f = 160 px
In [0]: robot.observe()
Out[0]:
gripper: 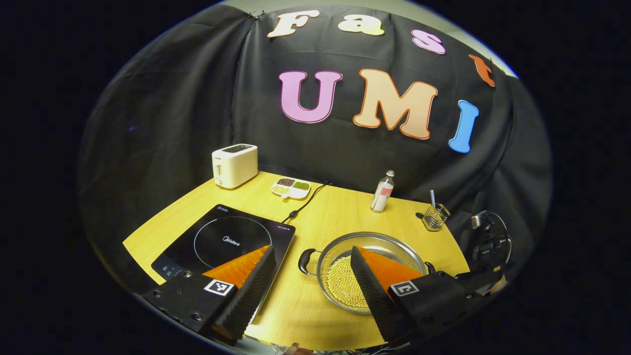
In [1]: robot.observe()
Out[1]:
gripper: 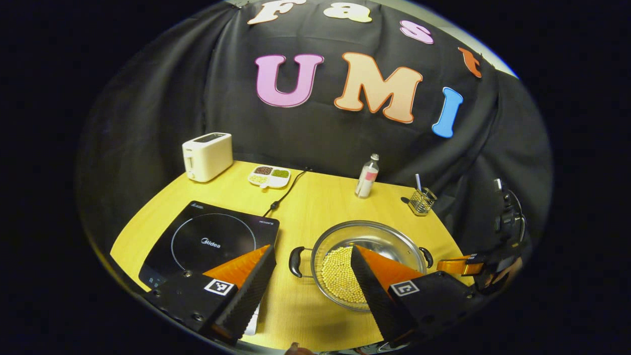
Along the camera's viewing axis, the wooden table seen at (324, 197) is 22.1 inches out.
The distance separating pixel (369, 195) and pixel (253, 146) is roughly 22.9 inches.
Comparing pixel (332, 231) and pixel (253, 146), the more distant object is pixel (253, 146).
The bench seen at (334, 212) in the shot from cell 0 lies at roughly 22.1 inches from the camera.
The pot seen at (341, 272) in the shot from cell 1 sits 11.0 inches from the camera.
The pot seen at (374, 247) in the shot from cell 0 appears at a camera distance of 14.0 inches.
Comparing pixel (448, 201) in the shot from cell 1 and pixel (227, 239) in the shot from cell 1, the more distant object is pixel (448, 201) in the shot from cell 1.
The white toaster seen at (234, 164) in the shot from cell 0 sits 23.0 inches from the camera.
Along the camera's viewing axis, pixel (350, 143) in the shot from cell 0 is 27.1 inches out.
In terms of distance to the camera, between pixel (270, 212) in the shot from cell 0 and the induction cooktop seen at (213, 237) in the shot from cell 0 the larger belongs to pixel (270, 212) in the shot from cell 0.
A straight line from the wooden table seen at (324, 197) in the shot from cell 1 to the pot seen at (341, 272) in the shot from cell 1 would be 12.5 inches long.
